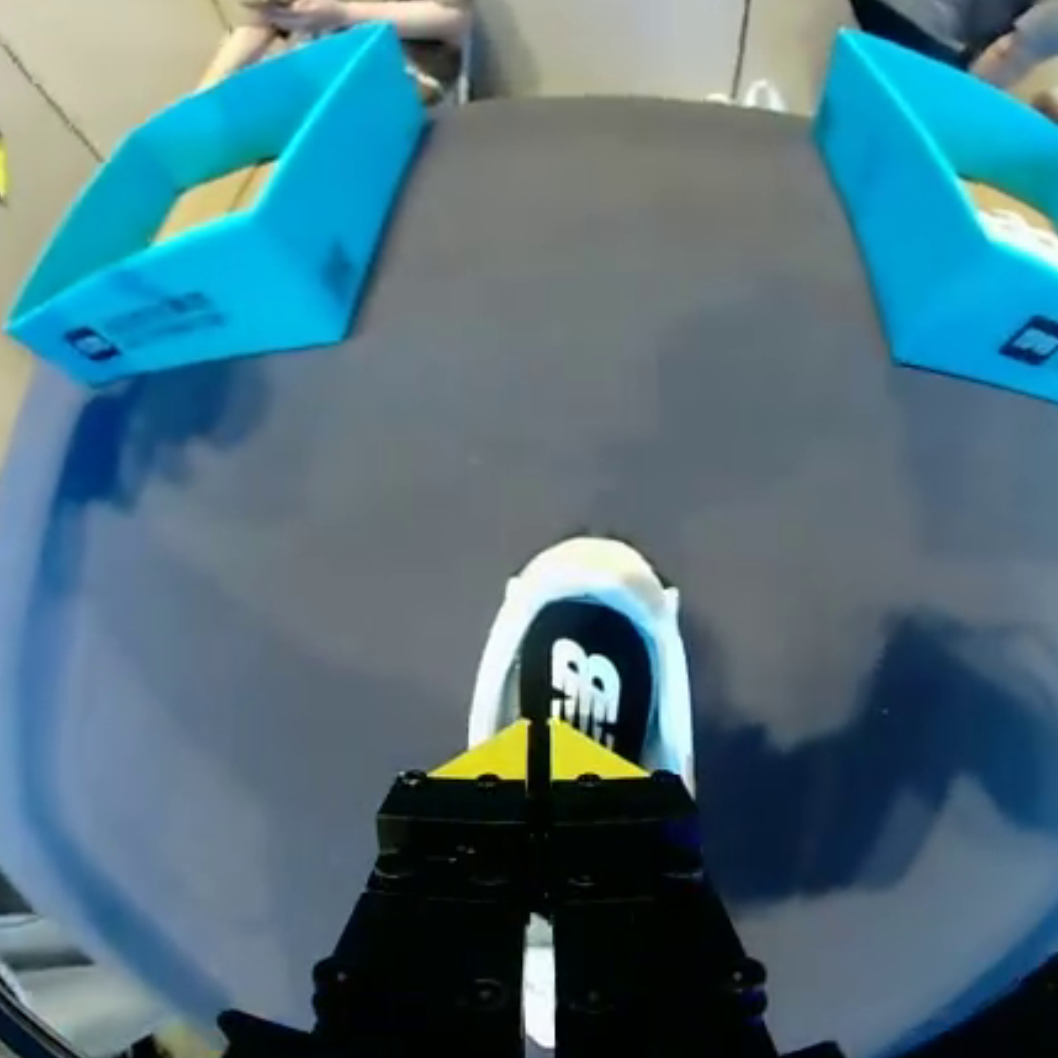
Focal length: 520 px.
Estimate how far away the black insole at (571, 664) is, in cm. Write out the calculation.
Physical size ≈ 5.4 cm
Endpoints: (524, 645), (652, 697)
Size in pixels = √((652 − 524)² + (697 − 645)²) = 138 px
Depth = focal length × physical size ÷ size in pixels = 520 × 5.4 ÷ 138 = 20.3 cm
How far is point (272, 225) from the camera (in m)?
0.24
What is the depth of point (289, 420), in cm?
34.3
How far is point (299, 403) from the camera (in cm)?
34.5
